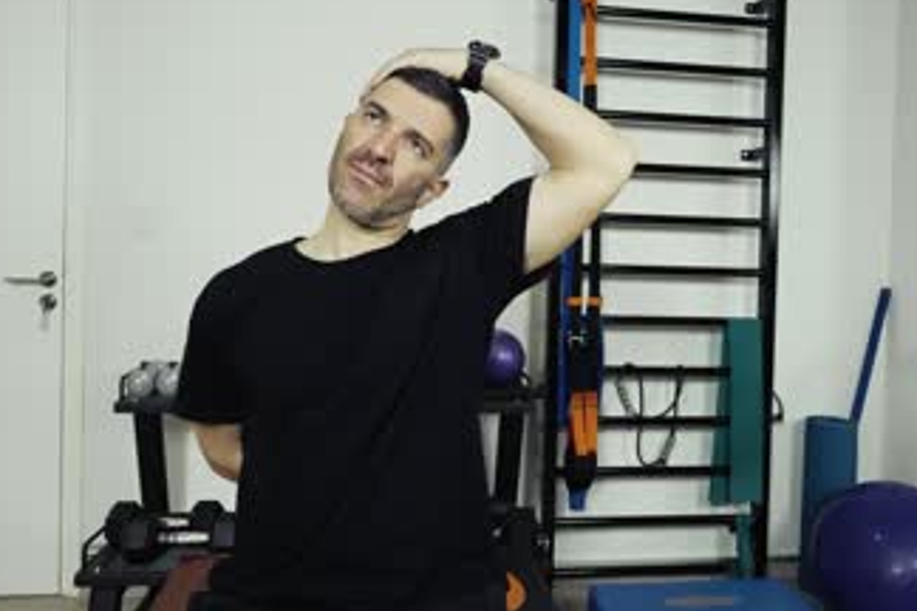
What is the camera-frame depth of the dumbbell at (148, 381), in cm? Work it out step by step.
Opposite edges: (119, 381), (177, 381)
Real size across the line of sight ≈ 17.6 cm
Size in the image = 177 - 119 = 58 px
Focal length ≈ 770 px
Depth = focal length * real size / size in the image = 770 * 17.6 / 58 = 233.7 cm
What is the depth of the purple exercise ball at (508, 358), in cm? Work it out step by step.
Opposite edges: (506, 330), (502, 388)
Real size across the line of sight ≈ 18.0 cm
Size in the image = sqrt((506 - 502)^2 + (388 - 330)^2) = 58 px
Depth = focal length * real size / size in the image = 770 * 18.0 / 58 = 239.0 cm
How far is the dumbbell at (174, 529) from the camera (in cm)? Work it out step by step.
Opposite edges: (98, 532), (234, 530)
Real size across the line of sight ≈ 31.1 cm
Size in the image = sqrt((234 - 98)^2 + (532 - 530)^2) = 136 px
Depth = focal length * real size / size in the image = 770 * 31.1 / 136 = 176.1 cm
